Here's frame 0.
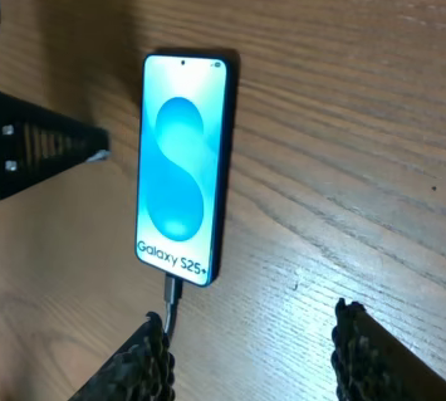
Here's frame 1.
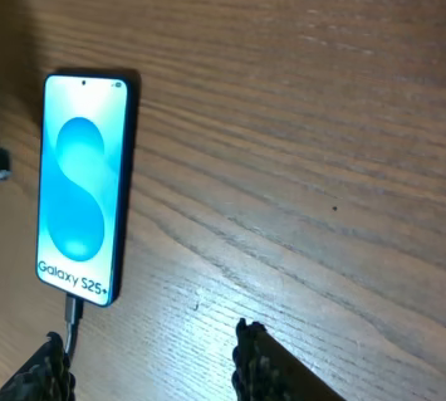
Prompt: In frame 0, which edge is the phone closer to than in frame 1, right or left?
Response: right

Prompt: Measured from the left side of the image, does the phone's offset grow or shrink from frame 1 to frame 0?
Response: grow

